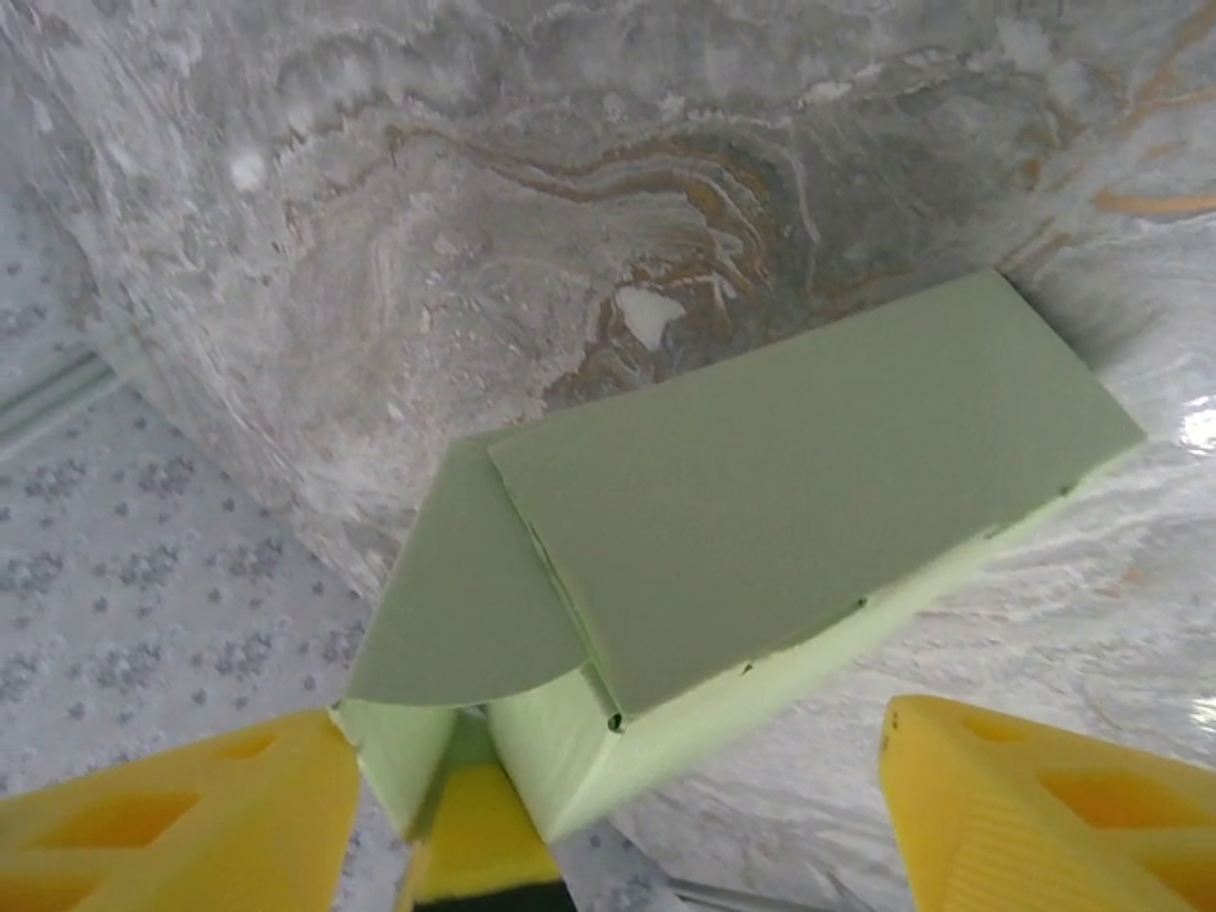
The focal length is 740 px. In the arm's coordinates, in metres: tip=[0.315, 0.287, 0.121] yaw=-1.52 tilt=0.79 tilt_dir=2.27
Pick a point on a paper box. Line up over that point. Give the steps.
Paper box: pixel (798, 475)
Spot straight below the gripper: (946, 307)
Offset right in the picture ≈ 0.001 m
Offset up in the picture ≈ 0.012 m (as if seen from straight overhead; perspective puts the point's pixel below the landing spot)
Picture right, in the arm's axes = (cos(yaw), sin(yaw)) = (cos(-1.52), sin(-1.52)) = (0.051, -0.999)
Picture up, in the arm's axes = (-sin(yaw), cos(yaw)) = (0.999, 0.051)
Move = offset right · picture right + offset up · picture up = 0.001 · (0.051, -0.999) + 0.012 · (0.999, 0.051) = (0.012, 0.000) m
Target = tip + move = (0.315, 0.287) + (0.012, 0.000) = (0.327, 0.287) m
Distance to move = √(0.012² + 0.000²) = 0.012 m
Already lined up (within 0.02 m)? 0.012 < 0.02, so yes
